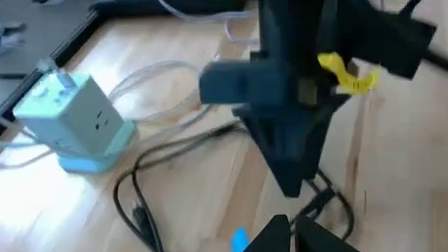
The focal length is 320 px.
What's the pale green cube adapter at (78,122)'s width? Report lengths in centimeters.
11.5 cm
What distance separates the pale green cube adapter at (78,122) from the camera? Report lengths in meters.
0.323 m
